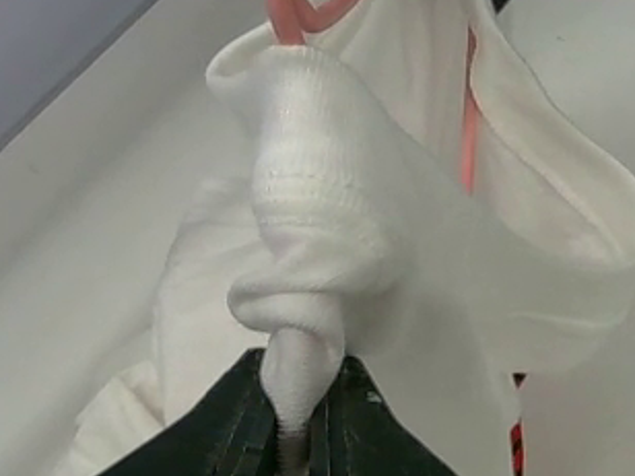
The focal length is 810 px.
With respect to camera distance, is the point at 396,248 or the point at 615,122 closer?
the point at 396,248

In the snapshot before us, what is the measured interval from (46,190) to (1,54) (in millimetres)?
138

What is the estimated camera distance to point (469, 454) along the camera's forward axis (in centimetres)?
17.5

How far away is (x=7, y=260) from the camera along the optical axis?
595mm

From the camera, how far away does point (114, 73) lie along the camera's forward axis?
69.3 cm

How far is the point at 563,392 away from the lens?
426mm

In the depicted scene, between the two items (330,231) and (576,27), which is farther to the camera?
(576,27)

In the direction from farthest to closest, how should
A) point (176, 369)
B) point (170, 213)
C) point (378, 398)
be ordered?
point (170, 213) > point (176, 369) > point (378, 398)

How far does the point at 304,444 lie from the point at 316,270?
0.082 feet

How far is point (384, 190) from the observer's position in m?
0.13

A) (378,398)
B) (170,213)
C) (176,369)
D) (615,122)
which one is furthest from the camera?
(170,213)

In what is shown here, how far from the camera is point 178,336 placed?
0.46m

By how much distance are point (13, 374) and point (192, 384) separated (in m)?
0.16

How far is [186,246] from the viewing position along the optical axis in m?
0.52

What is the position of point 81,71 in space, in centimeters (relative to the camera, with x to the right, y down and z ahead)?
(-21.1, -14.9, 73.2)

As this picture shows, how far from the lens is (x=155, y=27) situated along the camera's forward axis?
716mm

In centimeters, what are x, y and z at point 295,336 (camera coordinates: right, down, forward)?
(-0.3, 1.4, 11.7)

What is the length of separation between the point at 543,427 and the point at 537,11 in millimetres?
328

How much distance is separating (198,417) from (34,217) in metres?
0.55

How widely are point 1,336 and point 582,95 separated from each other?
42.8 cm

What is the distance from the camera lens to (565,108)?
540mm

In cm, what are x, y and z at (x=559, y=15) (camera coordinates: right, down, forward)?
(17.7, -16.3, 59.4)

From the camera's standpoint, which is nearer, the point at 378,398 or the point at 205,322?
the point at 378,398
